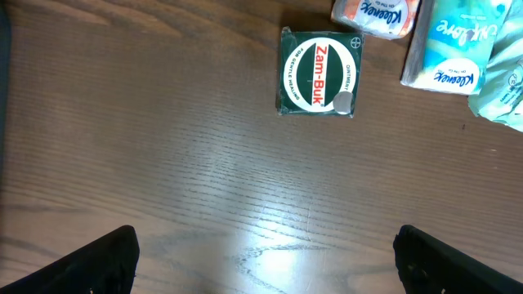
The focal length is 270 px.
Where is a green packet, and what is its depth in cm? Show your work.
Position in the image: (320, 66)
Edge pixels: (315, 114), (323, 32)
Size in the image = √((323 − 315)² + (114 − 32)²) = 82 px
Physical size ≈ 6.0 cm
Distance from the camera = focal length × physical size ÷ size in the image = 270 × 6.0 ÷ 82 = 19.8 cm
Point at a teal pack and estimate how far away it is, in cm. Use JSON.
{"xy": [494, 104], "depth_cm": 20.0}
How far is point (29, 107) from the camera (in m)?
0.24
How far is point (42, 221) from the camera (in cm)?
27.3
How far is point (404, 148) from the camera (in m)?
0.24
